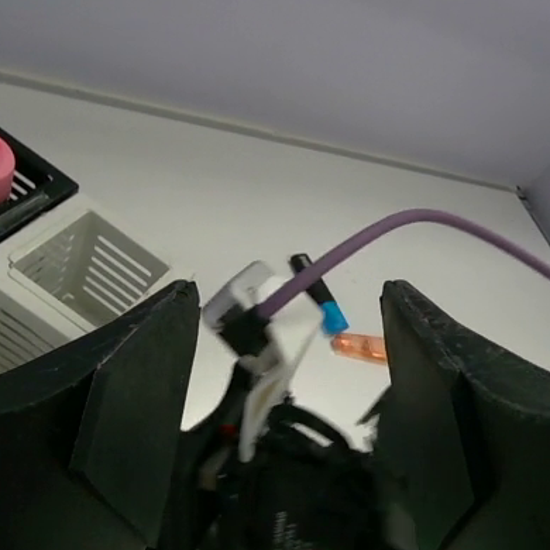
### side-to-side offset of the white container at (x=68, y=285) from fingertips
Left by 7.4 in

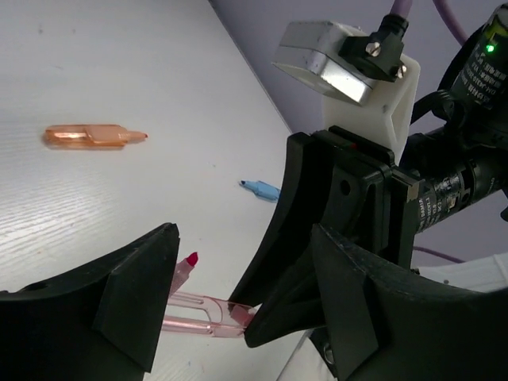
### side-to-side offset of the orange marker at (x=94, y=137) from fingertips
Left by 6.7 in

